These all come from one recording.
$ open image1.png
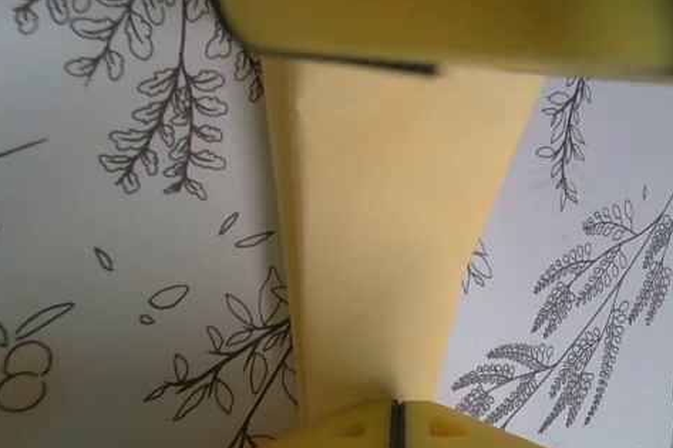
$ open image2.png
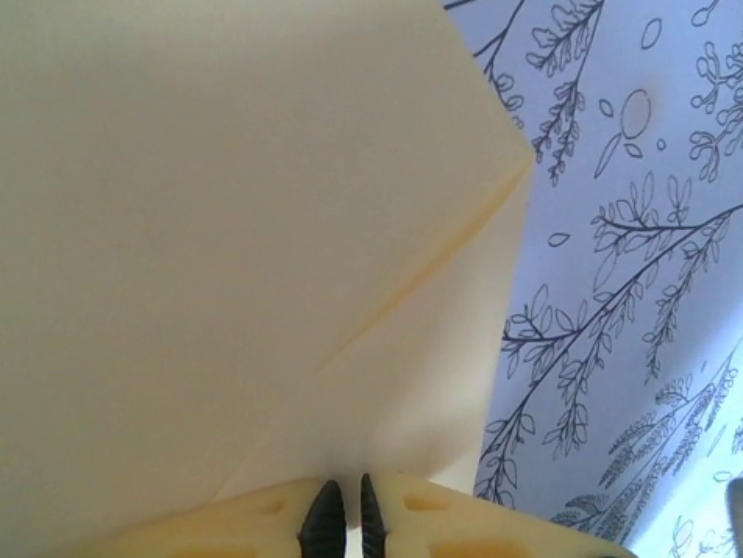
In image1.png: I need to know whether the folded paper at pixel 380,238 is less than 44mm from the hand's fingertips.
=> Yes.
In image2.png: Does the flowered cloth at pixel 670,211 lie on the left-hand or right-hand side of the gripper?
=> right
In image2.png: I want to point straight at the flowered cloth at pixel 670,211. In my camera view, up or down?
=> up
